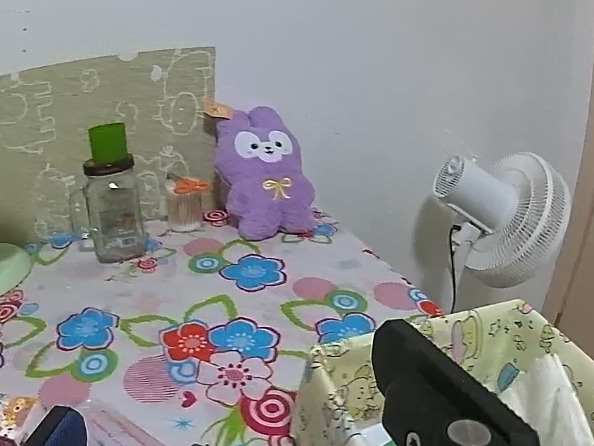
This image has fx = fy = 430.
Find the white fan in the image. Is the small toothpick jar to the right or left of it? left
Which direction, right or left, gets the purple plush rabbit over to the white fan? right
Is the purple plush rabbit less than 6 centimetres wide? Answer yes or no. no
